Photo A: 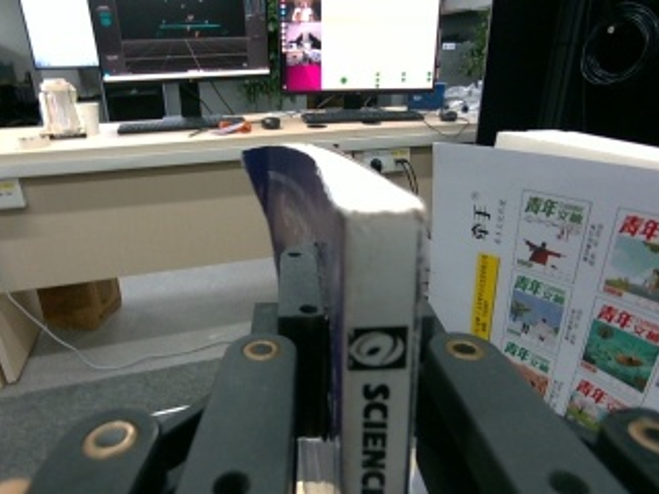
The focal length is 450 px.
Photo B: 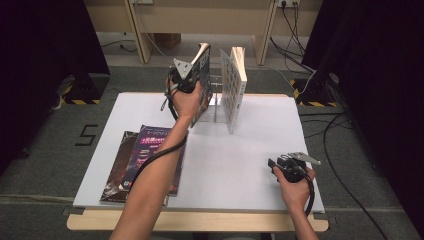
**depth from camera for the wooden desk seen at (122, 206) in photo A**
Around 1.28 metres.

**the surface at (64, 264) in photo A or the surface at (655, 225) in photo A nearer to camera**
The surface at (655, 225) in photo A.

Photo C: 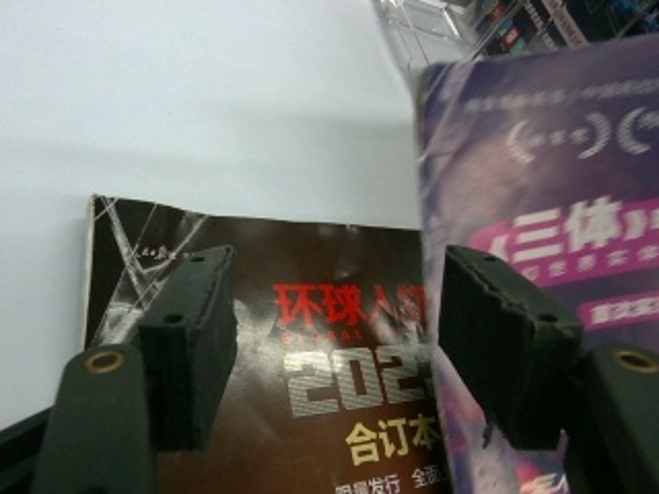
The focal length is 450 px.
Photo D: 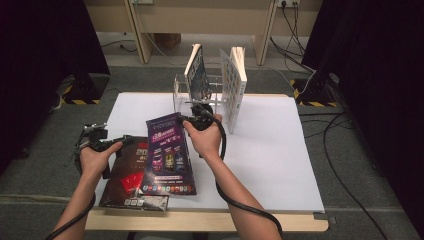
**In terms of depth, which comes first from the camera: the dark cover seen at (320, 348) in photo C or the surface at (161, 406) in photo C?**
The surface at (161, 406) in photo C.

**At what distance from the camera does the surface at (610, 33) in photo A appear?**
Around 1.06 metres.

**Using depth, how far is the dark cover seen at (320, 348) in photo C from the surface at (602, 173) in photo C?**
Around 0.12 metres.

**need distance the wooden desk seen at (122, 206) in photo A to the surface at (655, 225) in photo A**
Around 1.34 metres.

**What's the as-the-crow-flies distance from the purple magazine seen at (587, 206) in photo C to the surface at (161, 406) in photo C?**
Around 0.16 metres.

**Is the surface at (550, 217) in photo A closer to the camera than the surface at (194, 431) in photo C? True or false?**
False.

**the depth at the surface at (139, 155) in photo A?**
Around 1.23 metres.

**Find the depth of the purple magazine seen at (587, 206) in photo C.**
Around 0.17 metres.

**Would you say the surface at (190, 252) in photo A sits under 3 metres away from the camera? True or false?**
True.

